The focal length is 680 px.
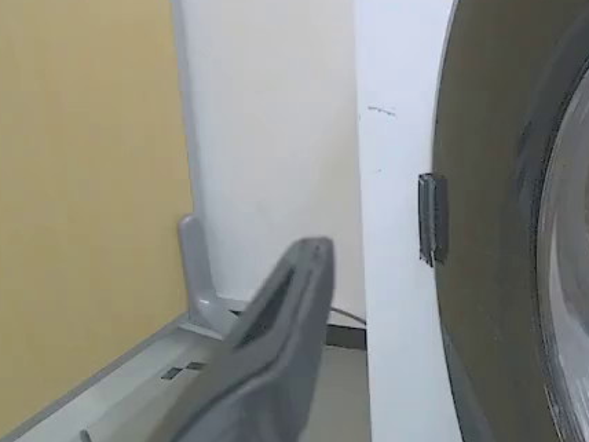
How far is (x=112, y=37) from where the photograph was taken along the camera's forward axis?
1013 millimetres

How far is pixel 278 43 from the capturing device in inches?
42.05

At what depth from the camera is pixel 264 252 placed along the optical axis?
1222 millimetres

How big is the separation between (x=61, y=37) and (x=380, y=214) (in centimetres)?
62.0

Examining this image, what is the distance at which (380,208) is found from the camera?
1.579 ft

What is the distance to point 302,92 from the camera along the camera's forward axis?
3.540 ft

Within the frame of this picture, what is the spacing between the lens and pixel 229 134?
1.169 meters

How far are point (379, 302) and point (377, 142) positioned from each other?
12.2 cm

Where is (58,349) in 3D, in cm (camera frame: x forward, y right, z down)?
(103.2, -31.4, 17.6)

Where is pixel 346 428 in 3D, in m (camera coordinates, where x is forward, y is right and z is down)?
(1.004, 0.074, 0.307)

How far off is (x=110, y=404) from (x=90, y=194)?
0.342 m

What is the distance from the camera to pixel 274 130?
1126 millimetres

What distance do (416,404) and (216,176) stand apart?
75.0 cm

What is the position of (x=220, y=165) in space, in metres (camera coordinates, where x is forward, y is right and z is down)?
(1.199, -0.119, -0.092)

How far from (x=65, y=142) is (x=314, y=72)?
352mm

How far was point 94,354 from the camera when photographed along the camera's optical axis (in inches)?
42.87

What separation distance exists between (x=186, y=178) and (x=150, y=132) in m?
0.114

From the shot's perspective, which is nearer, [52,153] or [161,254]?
[52,153]

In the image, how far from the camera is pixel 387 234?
485 millimetres
